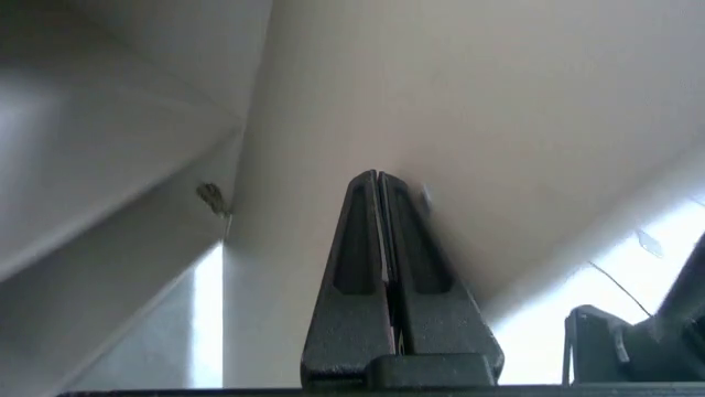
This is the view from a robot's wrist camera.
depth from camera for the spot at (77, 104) The camera is 435 millimetres from the spot at (77, 104).
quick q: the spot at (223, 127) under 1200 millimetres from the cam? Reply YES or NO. YES.
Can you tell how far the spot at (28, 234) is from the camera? 322 millimetres, roughly.
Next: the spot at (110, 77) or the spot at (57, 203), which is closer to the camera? The spot at (57, 203) is the nearer one.
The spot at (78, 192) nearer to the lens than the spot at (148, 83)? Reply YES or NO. YES.
